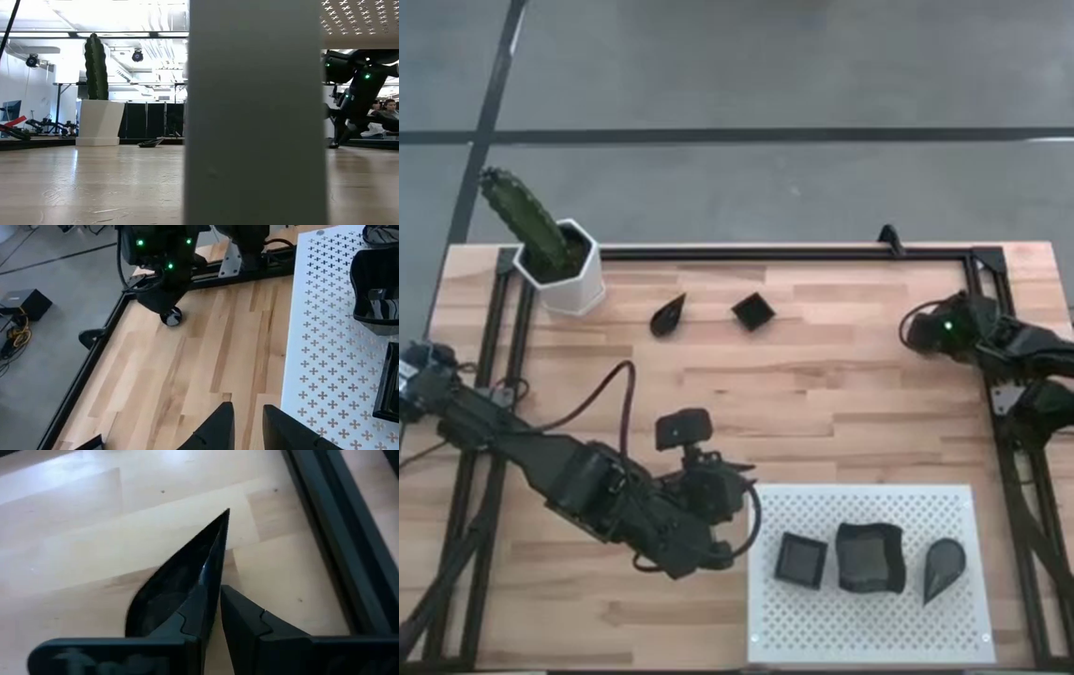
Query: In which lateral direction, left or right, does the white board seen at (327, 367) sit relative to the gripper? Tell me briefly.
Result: The answer is right.
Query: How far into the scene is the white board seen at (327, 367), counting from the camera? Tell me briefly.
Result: That's 22.9 cm.
